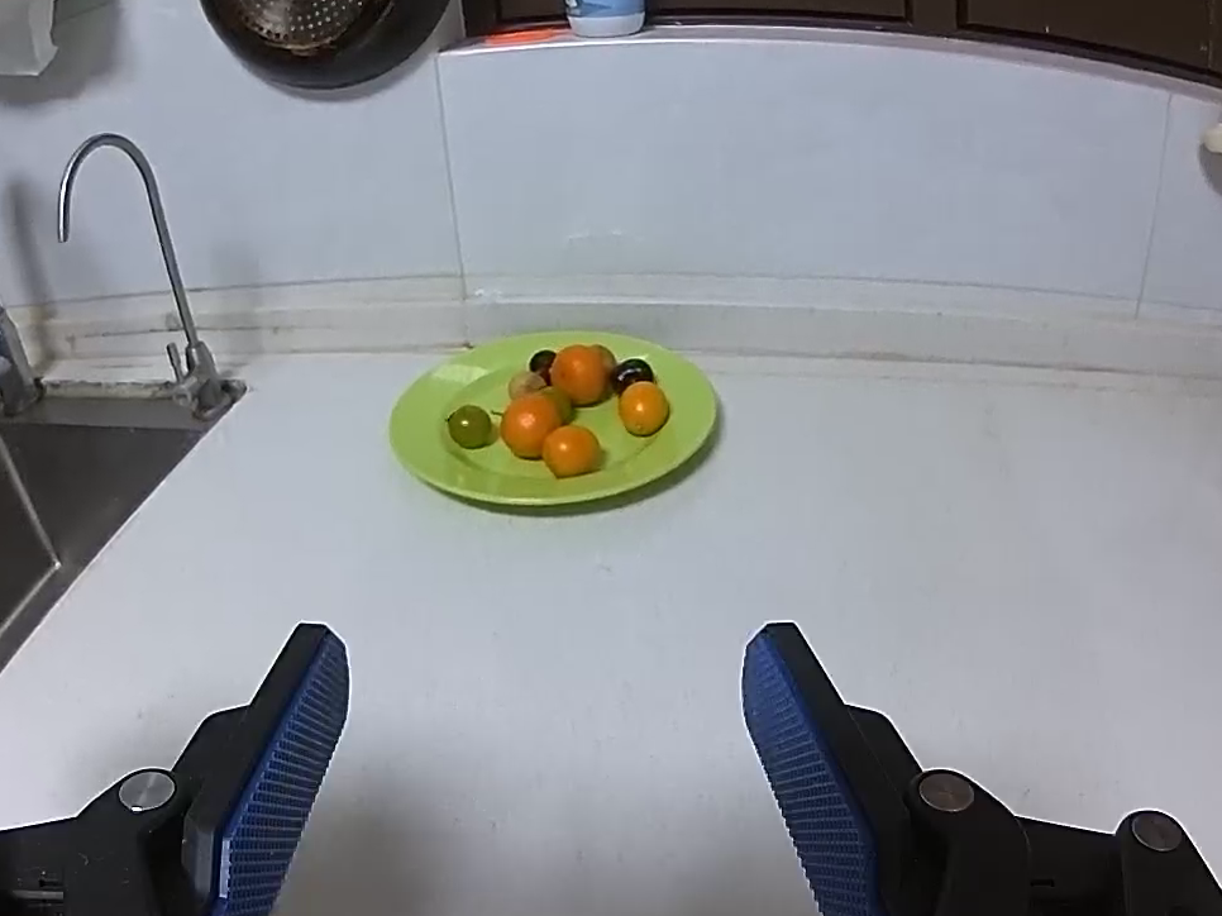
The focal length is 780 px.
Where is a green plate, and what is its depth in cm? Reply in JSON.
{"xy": [668, 458], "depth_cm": 46.0}
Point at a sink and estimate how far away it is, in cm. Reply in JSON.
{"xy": [29, 494], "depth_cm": 53.7}
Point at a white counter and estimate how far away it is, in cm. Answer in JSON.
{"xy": [535, 759], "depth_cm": 30.8}
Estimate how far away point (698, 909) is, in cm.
24.2
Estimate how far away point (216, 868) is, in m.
0.065
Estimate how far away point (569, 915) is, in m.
0.245
